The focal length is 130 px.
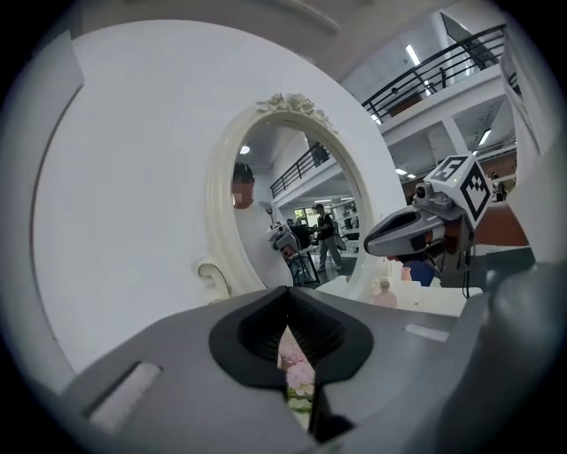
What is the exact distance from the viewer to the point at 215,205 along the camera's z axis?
8.23 inches

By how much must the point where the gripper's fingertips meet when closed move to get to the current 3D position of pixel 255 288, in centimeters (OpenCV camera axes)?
(-5.9, 5.8, 10.6)

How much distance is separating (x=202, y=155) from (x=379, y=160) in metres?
0.87

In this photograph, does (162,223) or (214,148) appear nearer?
(162,223)

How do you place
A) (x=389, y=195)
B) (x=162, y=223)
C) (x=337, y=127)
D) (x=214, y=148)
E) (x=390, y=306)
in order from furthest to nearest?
1. (x=389, y=195)
2. (x=337, y=127)
3. (x=390, y=306)
4. (x=214, y=148)
5. (x=162, y=223)

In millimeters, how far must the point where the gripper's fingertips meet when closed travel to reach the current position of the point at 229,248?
140

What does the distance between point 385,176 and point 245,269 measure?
0.85 meters

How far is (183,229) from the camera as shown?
19.8 centimetres

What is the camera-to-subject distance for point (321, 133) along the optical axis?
0.41m

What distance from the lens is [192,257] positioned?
196 mm

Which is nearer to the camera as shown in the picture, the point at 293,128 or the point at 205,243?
the point at 205,243

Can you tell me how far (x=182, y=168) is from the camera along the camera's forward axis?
204mm

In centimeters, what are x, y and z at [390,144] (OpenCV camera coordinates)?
(215.8, -164.6, 206.8)

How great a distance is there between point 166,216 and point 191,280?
118 mm

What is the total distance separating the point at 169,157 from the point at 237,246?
0.719ft

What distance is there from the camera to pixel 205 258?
191 millimetres

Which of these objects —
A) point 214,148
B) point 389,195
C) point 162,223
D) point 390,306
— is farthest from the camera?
point 389,195

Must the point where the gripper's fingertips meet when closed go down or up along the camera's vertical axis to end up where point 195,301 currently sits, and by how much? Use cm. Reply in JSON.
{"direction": "down", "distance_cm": 8.1}

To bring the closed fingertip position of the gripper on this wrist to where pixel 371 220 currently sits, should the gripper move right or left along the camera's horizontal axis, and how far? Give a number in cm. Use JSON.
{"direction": "right", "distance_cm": 31.0}

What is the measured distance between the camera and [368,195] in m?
0.44

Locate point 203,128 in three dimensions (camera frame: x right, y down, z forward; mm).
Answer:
(-173, -206, 222)

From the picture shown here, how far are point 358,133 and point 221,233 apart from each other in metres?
0.77

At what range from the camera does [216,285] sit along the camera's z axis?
197 mm

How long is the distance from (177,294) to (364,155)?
0.78 metres

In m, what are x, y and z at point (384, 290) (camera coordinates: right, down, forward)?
(0.326, 0.216, 0.350)

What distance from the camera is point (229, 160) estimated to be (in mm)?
228

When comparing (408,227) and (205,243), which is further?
(205,243)
